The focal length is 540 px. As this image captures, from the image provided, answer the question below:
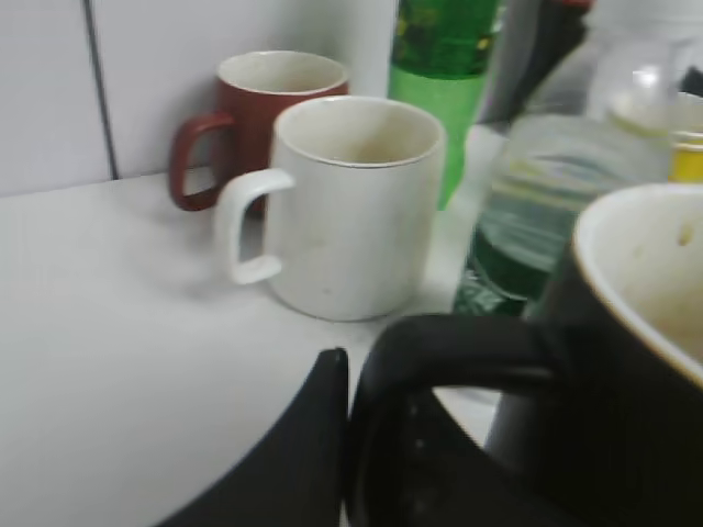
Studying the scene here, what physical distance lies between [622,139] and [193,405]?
0.19 meters

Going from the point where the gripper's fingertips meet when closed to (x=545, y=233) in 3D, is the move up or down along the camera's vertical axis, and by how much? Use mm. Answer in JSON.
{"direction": "up", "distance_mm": 40}

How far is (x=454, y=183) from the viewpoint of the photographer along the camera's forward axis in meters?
0.36

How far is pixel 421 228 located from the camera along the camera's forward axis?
259 mm

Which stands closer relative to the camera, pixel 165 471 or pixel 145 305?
pixel 165 471

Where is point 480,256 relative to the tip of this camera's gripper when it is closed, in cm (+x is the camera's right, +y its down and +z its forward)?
(4.9, -3.1, 9.7)

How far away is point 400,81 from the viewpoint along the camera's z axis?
1.023 ft

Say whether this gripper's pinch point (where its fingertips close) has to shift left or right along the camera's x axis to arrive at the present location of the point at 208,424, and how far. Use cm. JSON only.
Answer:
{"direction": "left", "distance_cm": 6.2}

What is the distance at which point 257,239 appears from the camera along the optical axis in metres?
0.33

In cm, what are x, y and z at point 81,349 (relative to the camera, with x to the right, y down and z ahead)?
(-12.4, 4.8, 25.1)

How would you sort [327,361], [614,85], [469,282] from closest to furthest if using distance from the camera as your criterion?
[327,361] < [614,85] < [469,282]

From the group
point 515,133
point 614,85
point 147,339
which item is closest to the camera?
point 614,85

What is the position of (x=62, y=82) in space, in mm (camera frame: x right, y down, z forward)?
(-179, -100, 336)

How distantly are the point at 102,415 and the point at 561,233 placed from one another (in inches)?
7.59

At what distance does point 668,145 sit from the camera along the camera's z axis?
0.18 metres

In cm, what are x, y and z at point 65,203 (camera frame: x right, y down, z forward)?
(-18.5, -2.7, 35.1)

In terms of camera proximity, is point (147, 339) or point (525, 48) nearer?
point (147, 339)

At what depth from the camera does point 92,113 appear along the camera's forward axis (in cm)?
35.4

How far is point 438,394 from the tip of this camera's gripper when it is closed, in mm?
133

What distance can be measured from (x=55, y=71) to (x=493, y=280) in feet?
0.95

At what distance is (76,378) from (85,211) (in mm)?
143

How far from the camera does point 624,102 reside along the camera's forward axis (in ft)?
0.57

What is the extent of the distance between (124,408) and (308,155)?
0.13 metres

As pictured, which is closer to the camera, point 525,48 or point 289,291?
point 289,291

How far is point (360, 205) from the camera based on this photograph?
9.31 inches

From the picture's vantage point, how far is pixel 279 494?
6.7 centimetres

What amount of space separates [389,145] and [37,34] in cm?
21.7
